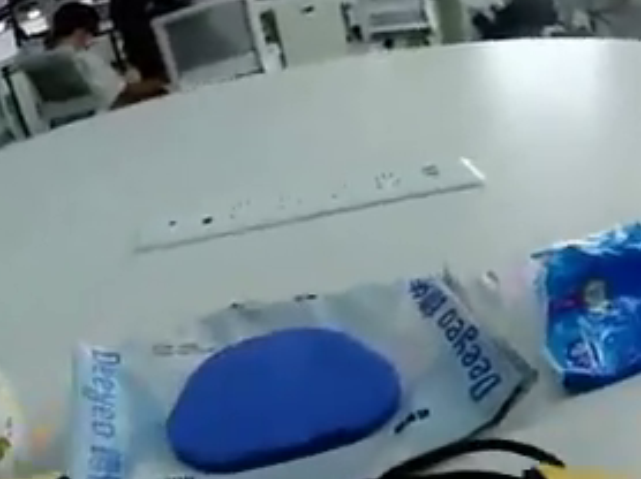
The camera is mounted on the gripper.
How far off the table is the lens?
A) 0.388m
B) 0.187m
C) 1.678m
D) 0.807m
B
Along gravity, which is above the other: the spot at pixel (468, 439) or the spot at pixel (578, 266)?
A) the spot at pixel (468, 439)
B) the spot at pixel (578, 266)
B
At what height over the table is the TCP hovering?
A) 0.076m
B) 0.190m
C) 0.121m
A
